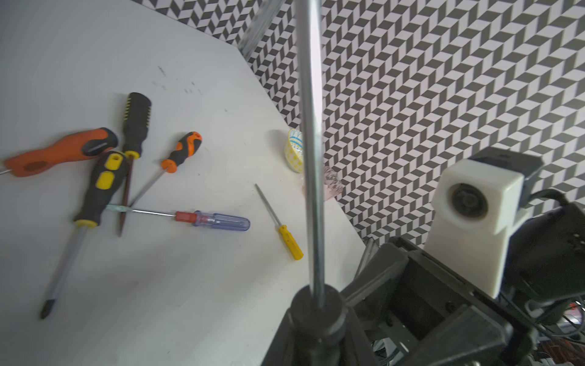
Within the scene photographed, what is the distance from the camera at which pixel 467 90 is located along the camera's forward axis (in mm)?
499

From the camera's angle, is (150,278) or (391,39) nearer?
(150,278)

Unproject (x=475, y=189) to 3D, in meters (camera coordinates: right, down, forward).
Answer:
(0.089, -0.003, 0.109)

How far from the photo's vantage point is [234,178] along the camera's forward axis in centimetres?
37.8

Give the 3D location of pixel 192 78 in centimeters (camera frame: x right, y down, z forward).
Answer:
(-23.9, -22.5, 42.1)

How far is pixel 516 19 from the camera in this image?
433 mm

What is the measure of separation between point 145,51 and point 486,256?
1.776 ft

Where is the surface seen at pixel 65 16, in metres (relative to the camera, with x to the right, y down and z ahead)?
(-0.343, -0.236, 0.291)

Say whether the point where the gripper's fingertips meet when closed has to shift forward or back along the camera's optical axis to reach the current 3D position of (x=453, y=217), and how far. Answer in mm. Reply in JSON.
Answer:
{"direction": "forward", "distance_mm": 27}

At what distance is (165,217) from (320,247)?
0.880 feet

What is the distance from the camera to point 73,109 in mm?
242

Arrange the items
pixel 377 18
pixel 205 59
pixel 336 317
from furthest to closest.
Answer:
pixel 377 18, pixel 205 59, pixel 336 317

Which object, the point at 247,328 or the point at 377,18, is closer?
the point at 247,328

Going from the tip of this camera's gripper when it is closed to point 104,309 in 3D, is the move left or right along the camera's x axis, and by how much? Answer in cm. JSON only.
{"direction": "left", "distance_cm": 18.6}

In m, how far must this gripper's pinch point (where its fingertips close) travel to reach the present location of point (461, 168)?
0.110

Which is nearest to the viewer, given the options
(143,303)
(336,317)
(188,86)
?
(336,317)

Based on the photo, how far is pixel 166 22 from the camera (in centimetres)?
44.7

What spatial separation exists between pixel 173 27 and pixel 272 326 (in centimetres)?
60.6

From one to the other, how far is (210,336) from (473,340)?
250 mm

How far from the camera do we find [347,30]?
56.7 centimetres

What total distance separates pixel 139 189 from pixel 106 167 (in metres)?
0.040

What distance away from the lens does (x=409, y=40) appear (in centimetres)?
51.9

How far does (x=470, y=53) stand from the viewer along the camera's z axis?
479 millimetres

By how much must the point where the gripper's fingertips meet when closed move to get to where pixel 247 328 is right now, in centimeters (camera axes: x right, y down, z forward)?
(-8.0, 11.4, 17.3)

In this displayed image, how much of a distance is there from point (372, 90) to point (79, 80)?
594 millimetres

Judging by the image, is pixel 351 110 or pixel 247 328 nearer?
pixel 247 328

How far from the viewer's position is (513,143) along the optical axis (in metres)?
0.488
